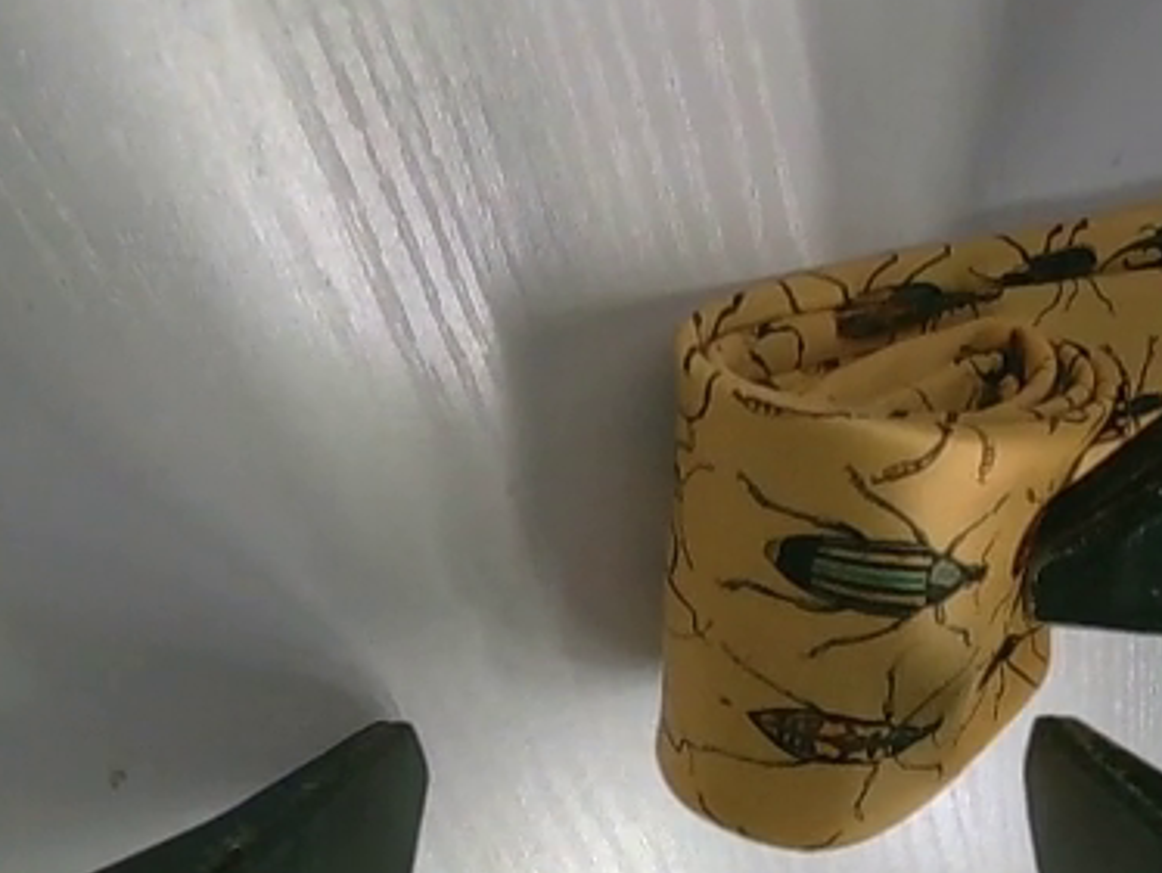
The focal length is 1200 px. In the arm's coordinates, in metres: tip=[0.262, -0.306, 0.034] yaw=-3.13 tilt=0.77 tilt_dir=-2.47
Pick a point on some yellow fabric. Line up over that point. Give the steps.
Yellow fabric: pixel (843, 691)
Spot straight below the gripper: (698, 741)
Offset right in the image ≈ 0.012 m
Offset up in the image ≈ 0.008 m
Image right, in the arm's axes = (cos(yaw), sin(yaw)) = (cos(-3.13), sin(-3.13)) = (-1.000, -0.012)
Image up, in the arm's axes = (-sin(yaw), cos(yaw)) = (0.012, -1.000)
Move = offset right · image right + offset up · image up = 0.012 · (-1.000, -0.012) + 0.008 · (0.012, -1.000) = (-0.012, -0.008) m
Goal = tip + move = (0.262, -0.306) + (-0.012, -0.008) = (0.250, -0.314) m
Length of the move = √((-0.012)² + (-0.008)²) = 0.014 m
Already lined up (within 0.02 m)? 0.014 < 0.02, so yes
